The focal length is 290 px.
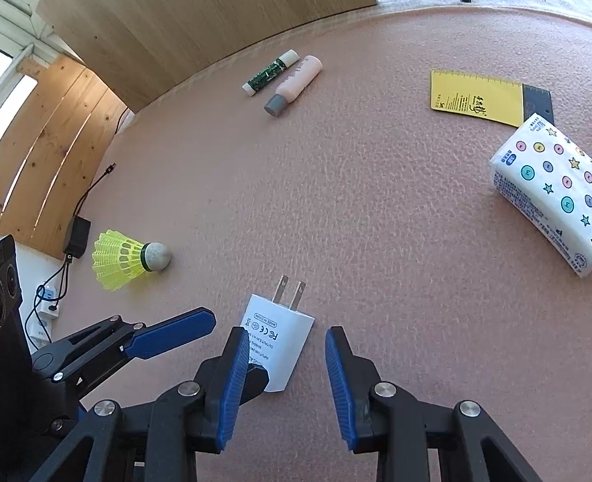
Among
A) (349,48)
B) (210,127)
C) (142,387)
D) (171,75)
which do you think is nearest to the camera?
(142,387)

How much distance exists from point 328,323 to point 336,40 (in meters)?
0.289

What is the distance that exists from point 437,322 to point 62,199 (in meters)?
0.695

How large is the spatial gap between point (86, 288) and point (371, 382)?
44.1 centimetres

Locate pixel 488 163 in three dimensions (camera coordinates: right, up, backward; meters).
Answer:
(0.115, 0.048, -0.139)

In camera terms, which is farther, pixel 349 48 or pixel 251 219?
pixel 349 48

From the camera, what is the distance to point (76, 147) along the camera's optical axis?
1.619ft

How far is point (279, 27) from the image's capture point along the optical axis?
327 mm

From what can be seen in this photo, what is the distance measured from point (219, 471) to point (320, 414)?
0.309 ft

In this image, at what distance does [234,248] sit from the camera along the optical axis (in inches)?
8.39

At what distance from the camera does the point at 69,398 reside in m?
0.091

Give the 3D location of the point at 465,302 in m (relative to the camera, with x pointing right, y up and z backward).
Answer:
(0.085, -0.029, -0.123)

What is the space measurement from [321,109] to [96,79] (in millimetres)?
670

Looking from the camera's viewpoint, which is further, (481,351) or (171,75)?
(171,75)

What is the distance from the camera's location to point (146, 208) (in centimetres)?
31.6

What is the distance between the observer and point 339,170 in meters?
0.191

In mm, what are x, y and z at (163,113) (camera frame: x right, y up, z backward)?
(-228, 226, -427)

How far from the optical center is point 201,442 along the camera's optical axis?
2.34 inches

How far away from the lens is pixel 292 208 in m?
0.199

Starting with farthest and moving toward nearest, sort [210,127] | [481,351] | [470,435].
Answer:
[210,127] > [481,351] > [470,435]

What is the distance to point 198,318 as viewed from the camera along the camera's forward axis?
0.162m

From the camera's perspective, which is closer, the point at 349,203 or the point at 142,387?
the point at 349,203

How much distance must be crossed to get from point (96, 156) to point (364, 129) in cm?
63.7
